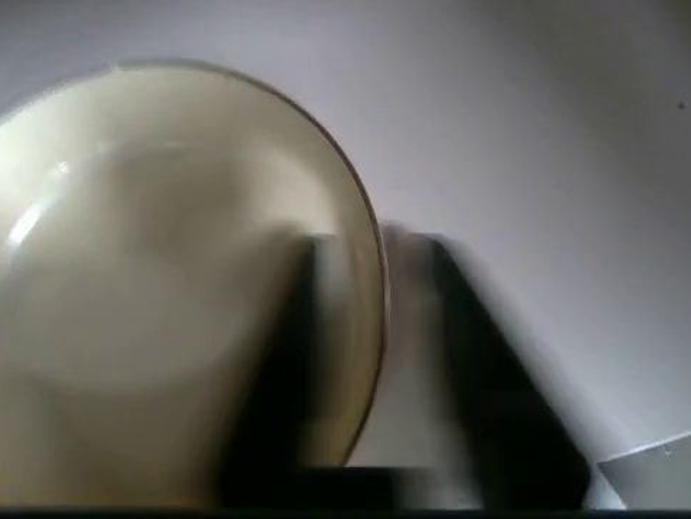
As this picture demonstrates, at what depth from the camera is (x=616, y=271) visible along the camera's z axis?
124 millimetres

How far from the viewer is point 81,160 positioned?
0.154 metres

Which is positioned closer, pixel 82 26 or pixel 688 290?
pixel 688 290

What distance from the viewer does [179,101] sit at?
0.490ft

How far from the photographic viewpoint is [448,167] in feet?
0.449

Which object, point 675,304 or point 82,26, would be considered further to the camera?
point 82,26

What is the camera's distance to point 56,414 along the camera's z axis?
0.456ft

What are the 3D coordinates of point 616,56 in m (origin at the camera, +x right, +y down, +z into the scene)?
(0.081, -0.060, 0.141)

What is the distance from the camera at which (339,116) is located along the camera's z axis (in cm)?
14.6

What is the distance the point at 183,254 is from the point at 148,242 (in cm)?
1.2

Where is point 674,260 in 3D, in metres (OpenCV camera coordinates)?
(0.086, 0.000, 0.123)

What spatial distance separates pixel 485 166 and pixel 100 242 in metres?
0.122

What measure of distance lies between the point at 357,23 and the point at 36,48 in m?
0.118

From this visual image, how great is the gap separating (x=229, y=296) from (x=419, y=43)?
9.9 centimetres

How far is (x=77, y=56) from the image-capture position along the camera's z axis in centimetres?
16.8

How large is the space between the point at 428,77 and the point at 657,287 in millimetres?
87

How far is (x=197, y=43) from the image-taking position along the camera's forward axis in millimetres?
161

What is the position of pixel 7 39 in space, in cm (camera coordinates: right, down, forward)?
(-12.6, -8.2, 17.4)

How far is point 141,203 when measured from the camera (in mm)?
152
